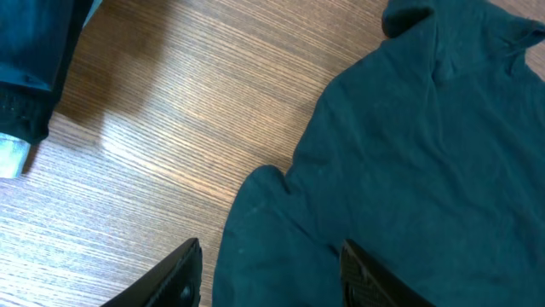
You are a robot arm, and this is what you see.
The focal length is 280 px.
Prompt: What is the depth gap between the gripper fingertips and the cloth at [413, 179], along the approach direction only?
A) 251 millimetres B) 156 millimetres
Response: B

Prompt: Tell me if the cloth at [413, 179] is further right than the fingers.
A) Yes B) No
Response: A

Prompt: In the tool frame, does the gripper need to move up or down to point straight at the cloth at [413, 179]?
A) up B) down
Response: B

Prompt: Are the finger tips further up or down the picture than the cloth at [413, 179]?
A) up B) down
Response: B

